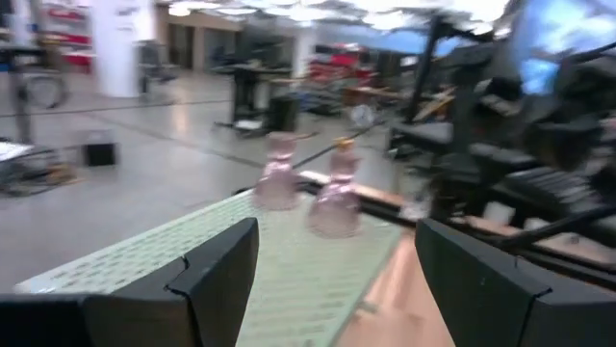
The ribbed pink cup at column 274, row 197 is at a depth of 41.0 cm.
Taken left-right from the claw, the ribbed pink cup at column 274, row 197 is located 5.8 cm to the left.
